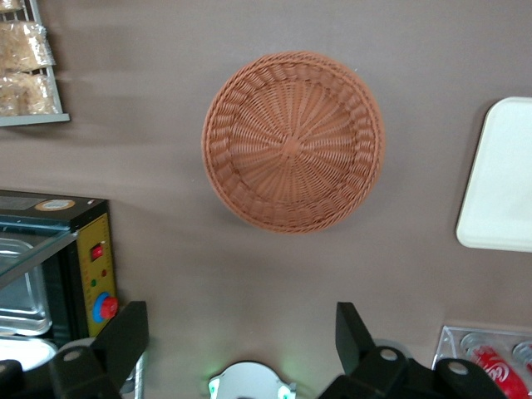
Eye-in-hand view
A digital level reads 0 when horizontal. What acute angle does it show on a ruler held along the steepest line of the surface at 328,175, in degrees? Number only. 2
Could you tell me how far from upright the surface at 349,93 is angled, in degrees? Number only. 29
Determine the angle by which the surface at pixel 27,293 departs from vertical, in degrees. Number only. 84
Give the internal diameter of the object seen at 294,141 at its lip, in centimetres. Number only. 27.3
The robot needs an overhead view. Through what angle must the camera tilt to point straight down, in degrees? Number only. 18
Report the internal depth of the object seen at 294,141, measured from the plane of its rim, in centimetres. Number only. 4.6
